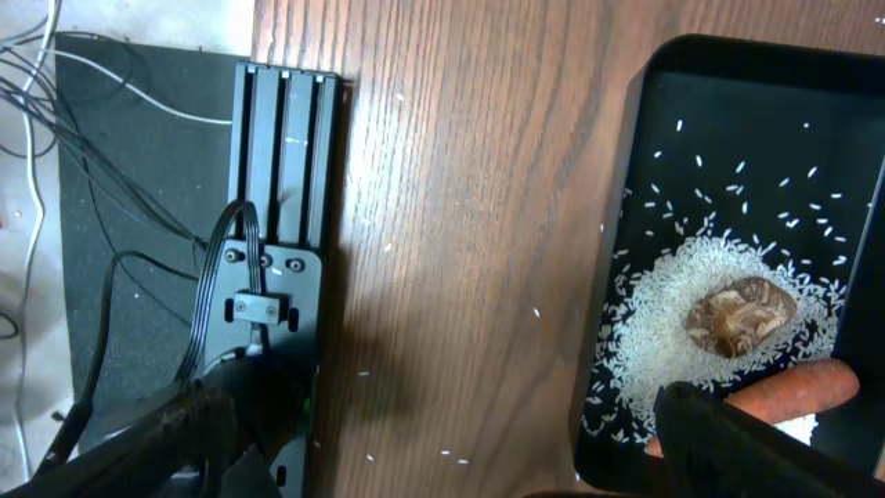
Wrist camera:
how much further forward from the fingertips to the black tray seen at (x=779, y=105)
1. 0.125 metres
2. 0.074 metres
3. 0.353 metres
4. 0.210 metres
4
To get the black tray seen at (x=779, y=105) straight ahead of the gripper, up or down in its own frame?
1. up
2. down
1
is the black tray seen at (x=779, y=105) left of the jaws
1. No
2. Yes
1
